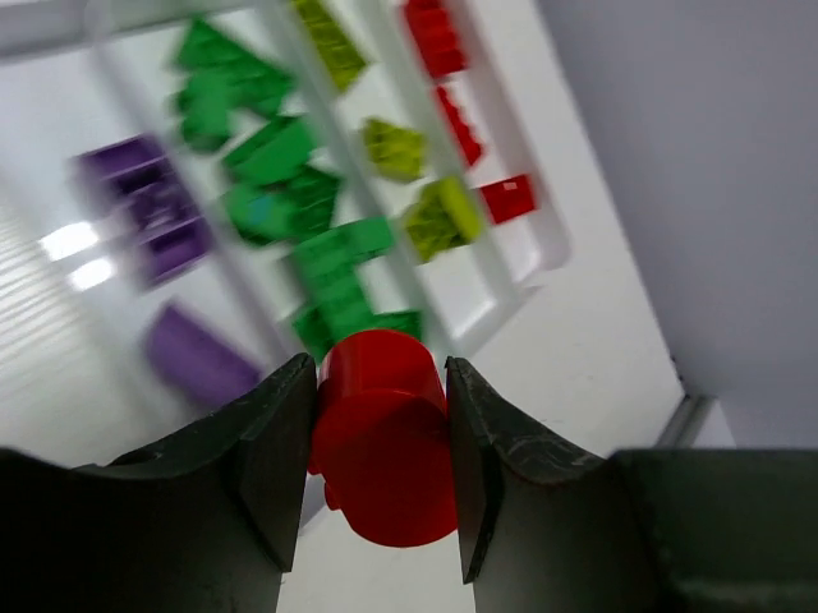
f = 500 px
the depth at the red lego seen at (509, 198) in cm? No need to be exact. Leave out the unit.
40
Determine the physical width of the red lego seen at (509, 198). I need it in cm. No need to be exact. Leave out the unit.
3
Please compute the straight-line distance between the purple lego seen at (185, 354) and the red lego seen at (509, 198). I need it in cm. No need to be exact. Leave out the unit.
28
How far off is the purple lego seen at (185, 354) from whoever took this picture in cm? No need to be exact. Leave out the unit.
23
